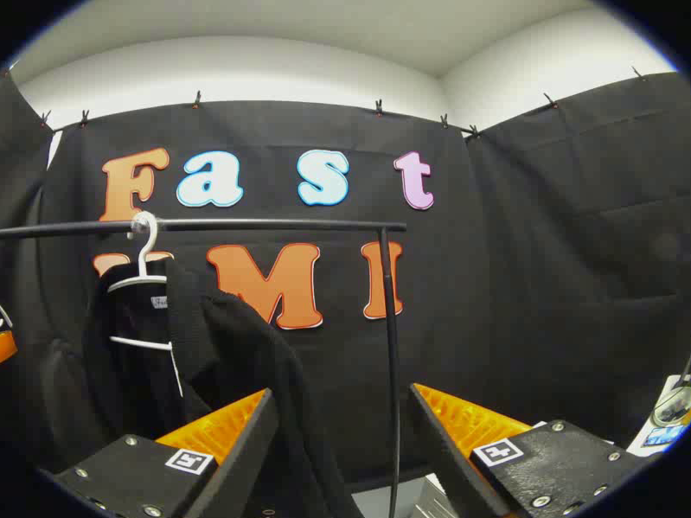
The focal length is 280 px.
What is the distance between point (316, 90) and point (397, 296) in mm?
1240

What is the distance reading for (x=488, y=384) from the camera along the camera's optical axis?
1.188 m

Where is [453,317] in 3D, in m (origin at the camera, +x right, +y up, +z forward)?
(0.496, -0.302, 1.164)

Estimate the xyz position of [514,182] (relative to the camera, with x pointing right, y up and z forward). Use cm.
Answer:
(84.4, 42.8, 113.8)

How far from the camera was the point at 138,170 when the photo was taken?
30.85 inches

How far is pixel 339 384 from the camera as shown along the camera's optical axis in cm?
96.9

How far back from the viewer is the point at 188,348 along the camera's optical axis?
0.221 metres

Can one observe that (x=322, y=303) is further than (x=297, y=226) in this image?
Yes

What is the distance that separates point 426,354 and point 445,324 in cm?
17.1

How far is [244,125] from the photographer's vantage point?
0.943m

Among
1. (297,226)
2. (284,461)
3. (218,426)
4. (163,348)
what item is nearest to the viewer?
(218,426)

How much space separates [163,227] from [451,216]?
117.5cm

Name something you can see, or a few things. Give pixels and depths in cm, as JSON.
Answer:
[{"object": "garment", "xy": [227, 358], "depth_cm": 25.7}]

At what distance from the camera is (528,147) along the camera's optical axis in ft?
3.383

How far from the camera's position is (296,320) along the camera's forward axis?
0.933 m

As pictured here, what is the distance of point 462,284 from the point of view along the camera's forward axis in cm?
119.4

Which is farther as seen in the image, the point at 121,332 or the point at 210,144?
the point at 210,144

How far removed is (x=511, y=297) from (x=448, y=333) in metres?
0.379
